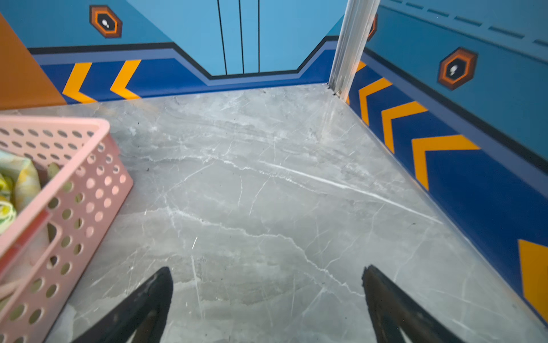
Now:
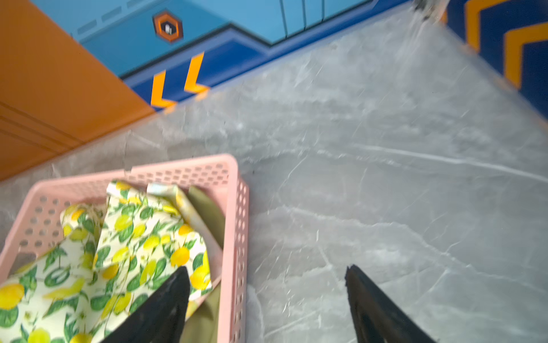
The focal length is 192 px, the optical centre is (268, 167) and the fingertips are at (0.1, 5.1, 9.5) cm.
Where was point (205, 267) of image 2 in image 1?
out of view
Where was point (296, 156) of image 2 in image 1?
[201, 162]
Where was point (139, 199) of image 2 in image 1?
out of view
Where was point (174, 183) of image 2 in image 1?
[28, 157]
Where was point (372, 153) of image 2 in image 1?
[274, 170]
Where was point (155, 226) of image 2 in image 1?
out of view
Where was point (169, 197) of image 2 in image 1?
[9, 171]
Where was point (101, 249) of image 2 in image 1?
out of view
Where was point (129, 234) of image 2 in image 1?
out of view
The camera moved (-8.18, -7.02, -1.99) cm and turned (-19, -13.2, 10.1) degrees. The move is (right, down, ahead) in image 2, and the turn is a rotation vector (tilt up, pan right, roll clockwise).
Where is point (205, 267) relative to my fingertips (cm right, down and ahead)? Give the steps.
Same point in image 1: out of view, so can't triangulate
Depth: about 21.6 cm
Right of the camera: about -7.0 cm
Down from the camera: about 10.5 cm
Offset = (right, down, depth) - fingertips = (-7.0, 10.5, 21.6) - (0.1, 5.1, 9.5) = (-7.1, 5.4, 12.1) cm
Between the fingers? no
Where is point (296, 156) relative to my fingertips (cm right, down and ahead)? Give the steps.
Same point in image 1: (201, 162)
Lens distortion: small
With the camera's turn undone = (201, 162) rotated by (19, 13.2, -10.1) degrees = (240, 106)
Parallax in x = 240 - 296 = -56 px
Pixels from centre = 240 - 268 = -28 px
Depth = (focal length * move right - pixels from centre * move ahead) / parallax = (192 * (-8.18) - (-28) * (-1.99)) / (-56) = (-1570.56 - 55.72) / (-56) = -1626.28 / (-56) = 29.0 cm
Right of the camera = (x - centre x) * depth / focal length = (296 - 268) * 29.0 / 192 = 4.2 cm
Down from the camera = (y - centre y) * depth / focal length = (156 - 167) * 29.0 / 192 = -1.7 cm
Offset = (right, down, depth) - fingertips = (4.2, -1.7, 29.0) - (0.1, 5.1, 9.5) = (4.1, -6.8, 19.5) cm
Between the fingers? no
